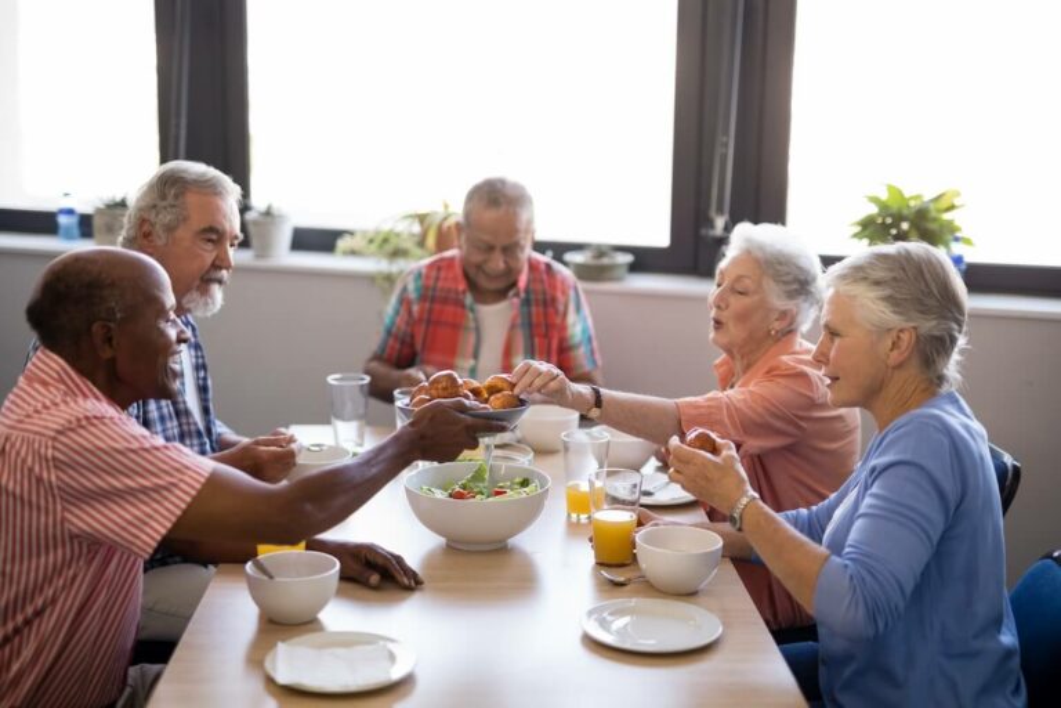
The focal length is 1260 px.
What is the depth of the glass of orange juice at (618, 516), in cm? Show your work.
Opposite edges: (615, 468), (615, 566)
Physical size: about 17.2 cm
Size in the image = 566 - 468 = 98 px
Distance = focal length * physical size / size in the image = 1260 * 17.2 / 98 = 221.1 cm
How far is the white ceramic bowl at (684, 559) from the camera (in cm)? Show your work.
Opposite edges: (635, 553), (722, 553)
Physical size: about 14.3 cm
Size in the image = 722 - 635 = 87 px
Distance = focal length * physical size / size in the image = 1260 * 14.3 / 87 = 207.1 cm
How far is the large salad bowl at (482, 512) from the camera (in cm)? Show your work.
Opposite edges: (404, 491), (549, 496)
Physical size: about 25.5 cm
Size in the image = sqrt((549 - 404)^2 + (496 - 491)^2) = 145 px
Distance = focal length * physical size / size in the image = 1260 * 25.5 / 145 = 221.6 cm
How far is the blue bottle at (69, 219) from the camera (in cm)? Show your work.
Opposite edges: (66, 192), (69, 240)
Physical size: about 17.4 cm
Size in the image = sqrt((69 - 66)^2 + (240 - 192)^2) = 48 px
Distance = focal length * physical size / size in the image = 1260 * 17.4 / 48 = 456.8 cm
